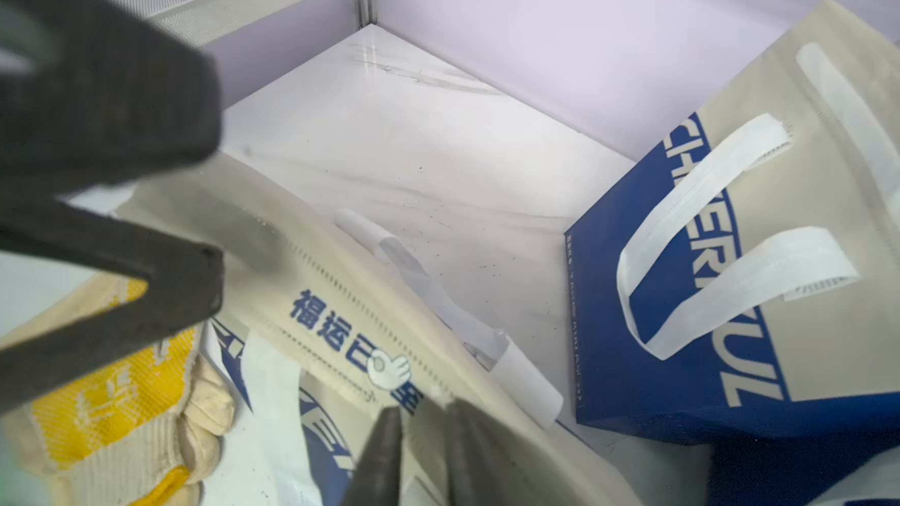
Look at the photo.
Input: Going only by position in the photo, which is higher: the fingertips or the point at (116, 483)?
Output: the fingertips
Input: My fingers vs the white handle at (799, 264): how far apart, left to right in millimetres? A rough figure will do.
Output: 170 to the right
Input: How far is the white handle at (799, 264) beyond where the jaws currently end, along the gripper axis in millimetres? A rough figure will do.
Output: 71
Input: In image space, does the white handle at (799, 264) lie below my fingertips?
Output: no
